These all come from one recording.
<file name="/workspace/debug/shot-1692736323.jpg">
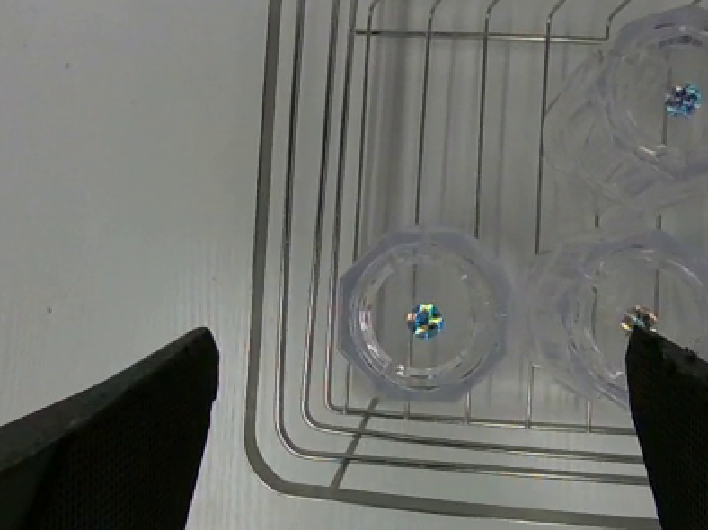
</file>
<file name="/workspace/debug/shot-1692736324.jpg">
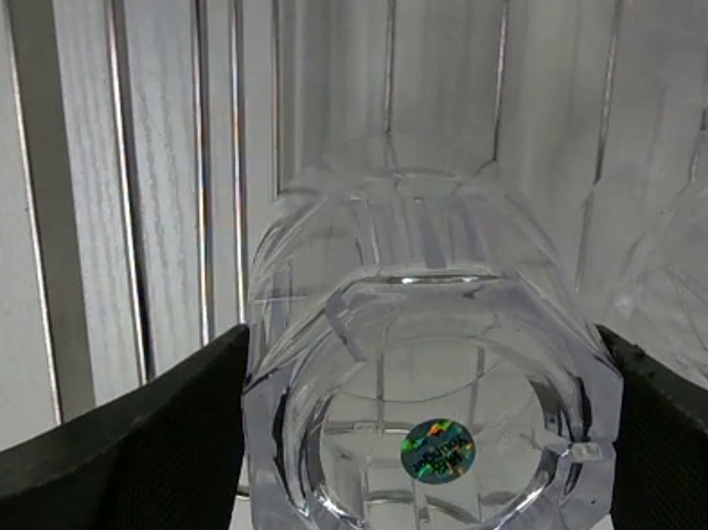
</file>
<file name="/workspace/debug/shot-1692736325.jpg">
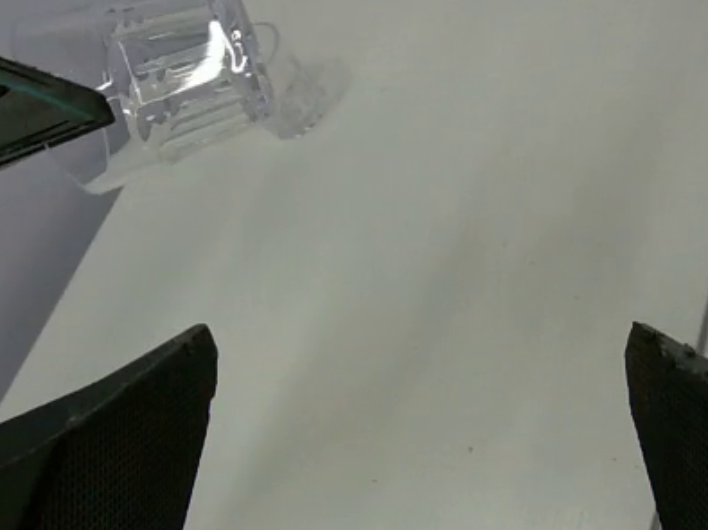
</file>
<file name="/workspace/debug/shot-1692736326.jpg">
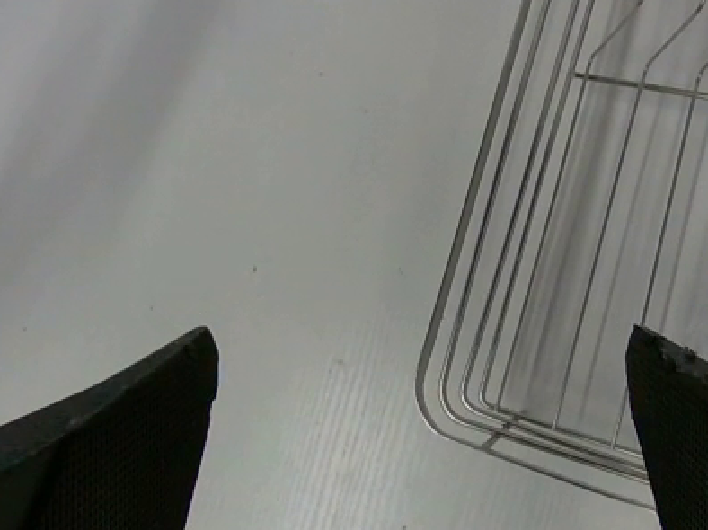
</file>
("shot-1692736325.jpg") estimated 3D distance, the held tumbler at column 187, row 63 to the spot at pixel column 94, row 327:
20 in
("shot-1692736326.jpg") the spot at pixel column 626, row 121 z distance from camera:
16 in
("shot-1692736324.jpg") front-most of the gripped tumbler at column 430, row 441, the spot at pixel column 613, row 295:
the gripped tumbler at column 430, row 441
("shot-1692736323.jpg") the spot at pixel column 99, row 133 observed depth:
16 in
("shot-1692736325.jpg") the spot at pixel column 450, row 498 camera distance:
18 in
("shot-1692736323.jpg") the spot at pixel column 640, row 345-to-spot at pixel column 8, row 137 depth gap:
11 in
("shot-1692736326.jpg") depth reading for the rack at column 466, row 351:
16 in
